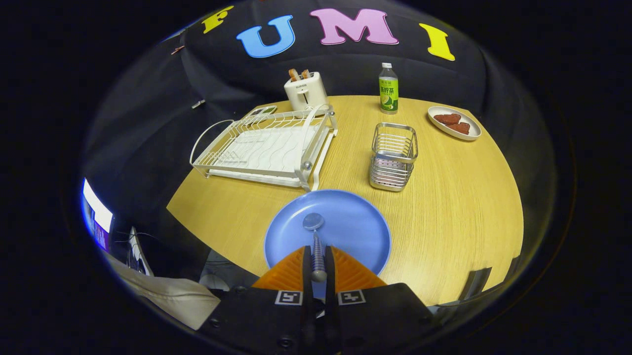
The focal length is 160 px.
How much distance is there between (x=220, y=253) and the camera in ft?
0.850

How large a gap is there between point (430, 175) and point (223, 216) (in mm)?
458

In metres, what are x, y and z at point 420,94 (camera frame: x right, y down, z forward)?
(0.470, -0.483, 0.535)

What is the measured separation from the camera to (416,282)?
153 millimetres

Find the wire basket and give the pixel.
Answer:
(393, 157)

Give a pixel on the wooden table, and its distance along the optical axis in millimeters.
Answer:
[454,207], 209 millimeters

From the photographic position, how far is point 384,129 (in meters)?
0.394

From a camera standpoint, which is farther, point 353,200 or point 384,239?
point 353,200

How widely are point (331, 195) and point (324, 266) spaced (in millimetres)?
163

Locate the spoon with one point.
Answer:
(315, 241)

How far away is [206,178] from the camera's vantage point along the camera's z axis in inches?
17.41

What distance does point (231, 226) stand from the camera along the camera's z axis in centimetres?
29.9

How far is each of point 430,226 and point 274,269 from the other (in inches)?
9.19

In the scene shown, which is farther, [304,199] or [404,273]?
[304,199]

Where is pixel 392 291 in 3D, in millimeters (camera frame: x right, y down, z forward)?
(38, 65, 60)

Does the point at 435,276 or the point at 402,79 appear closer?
the point at 435,276

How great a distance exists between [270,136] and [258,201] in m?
0.268

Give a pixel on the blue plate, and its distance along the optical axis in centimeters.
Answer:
[355,217], 24.3 centimeters

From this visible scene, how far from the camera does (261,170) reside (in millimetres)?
285

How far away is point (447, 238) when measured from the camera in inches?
7.08

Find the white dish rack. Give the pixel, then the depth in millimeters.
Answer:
[267, 148], 440 millimeters

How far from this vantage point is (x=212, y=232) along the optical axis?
0.975ft
